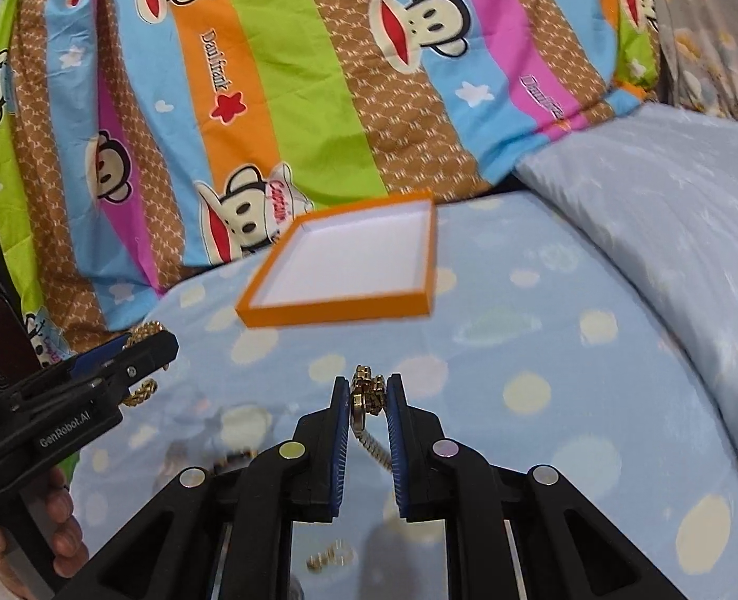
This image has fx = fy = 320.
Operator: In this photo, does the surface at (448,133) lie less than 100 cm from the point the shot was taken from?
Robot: Yes.
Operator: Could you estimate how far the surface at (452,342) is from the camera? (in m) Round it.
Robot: 0.25
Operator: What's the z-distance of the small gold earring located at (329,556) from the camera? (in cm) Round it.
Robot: 15
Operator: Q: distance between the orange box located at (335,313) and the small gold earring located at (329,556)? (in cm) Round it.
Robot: 21
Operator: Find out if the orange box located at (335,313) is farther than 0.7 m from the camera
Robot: No.
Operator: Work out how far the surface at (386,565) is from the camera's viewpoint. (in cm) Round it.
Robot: 14
